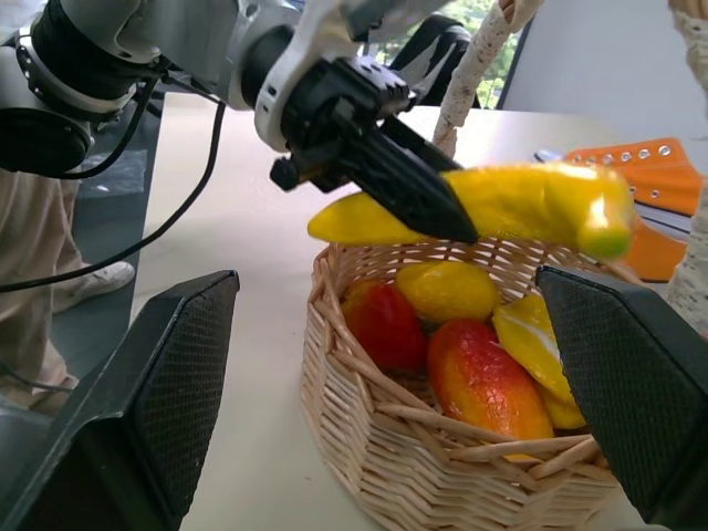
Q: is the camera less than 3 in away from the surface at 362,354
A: nope
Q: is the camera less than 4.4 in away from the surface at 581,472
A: nope
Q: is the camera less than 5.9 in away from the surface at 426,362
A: nope
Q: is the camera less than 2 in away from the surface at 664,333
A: nope
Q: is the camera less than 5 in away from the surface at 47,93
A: nope
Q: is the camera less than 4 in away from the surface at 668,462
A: yep
